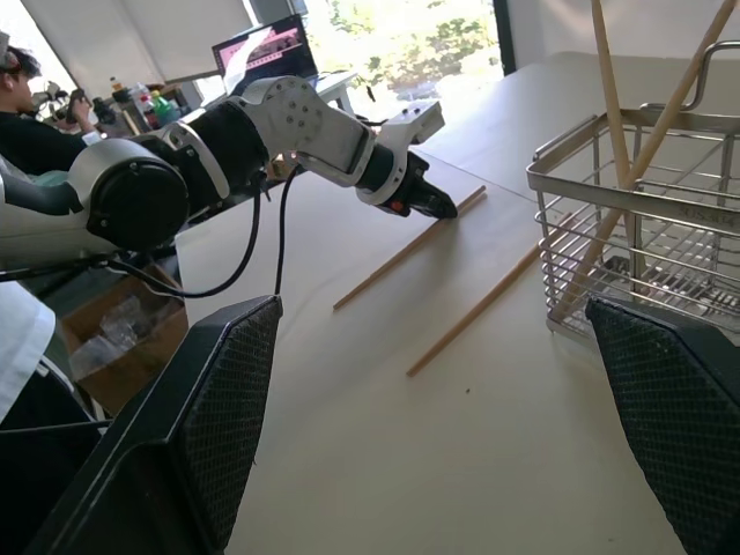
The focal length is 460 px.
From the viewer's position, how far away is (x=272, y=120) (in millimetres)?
363

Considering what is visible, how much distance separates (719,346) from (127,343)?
4.411 feet

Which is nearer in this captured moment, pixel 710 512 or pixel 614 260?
pixel 710 512

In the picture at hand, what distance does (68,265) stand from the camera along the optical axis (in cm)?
30.4

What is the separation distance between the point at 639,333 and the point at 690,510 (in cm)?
2.8

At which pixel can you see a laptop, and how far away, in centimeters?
(260, 52), 139.7 centimeters

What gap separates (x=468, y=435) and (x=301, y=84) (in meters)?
0.297

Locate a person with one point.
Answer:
(24, 116)

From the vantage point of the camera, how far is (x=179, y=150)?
320 mm

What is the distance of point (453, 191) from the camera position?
1.849 ft

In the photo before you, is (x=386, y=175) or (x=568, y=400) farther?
(x=386, y=175)

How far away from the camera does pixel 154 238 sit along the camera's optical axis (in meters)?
0.301

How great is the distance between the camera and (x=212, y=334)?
0.245 ft

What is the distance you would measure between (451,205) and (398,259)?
0.092m

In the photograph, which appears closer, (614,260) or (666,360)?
(666,360)

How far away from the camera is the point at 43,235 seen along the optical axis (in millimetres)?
282

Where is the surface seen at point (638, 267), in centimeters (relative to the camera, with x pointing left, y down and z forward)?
(-17.1, -0.6, 28.0)

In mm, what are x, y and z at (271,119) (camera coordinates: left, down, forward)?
(74, -126, 362)

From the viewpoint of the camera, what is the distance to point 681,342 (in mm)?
71
